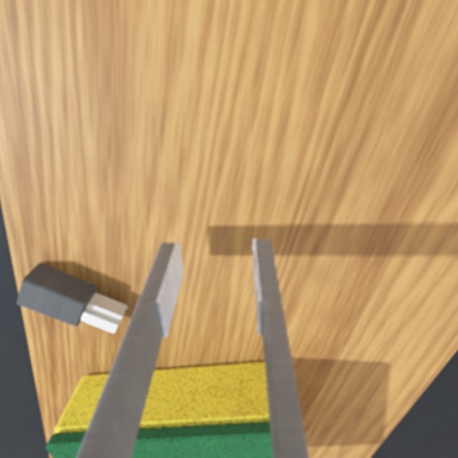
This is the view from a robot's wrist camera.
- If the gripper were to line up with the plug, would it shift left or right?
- Left
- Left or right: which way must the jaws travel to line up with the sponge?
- Left
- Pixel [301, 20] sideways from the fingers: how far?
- 2.5cm right
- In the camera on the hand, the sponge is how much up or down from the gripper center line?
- 7.3cm down
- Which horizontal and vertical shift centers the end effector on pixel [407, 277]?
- 7.6cm right, 1.5cm down
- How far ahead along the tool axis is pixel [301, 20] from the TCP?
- 0.9cm
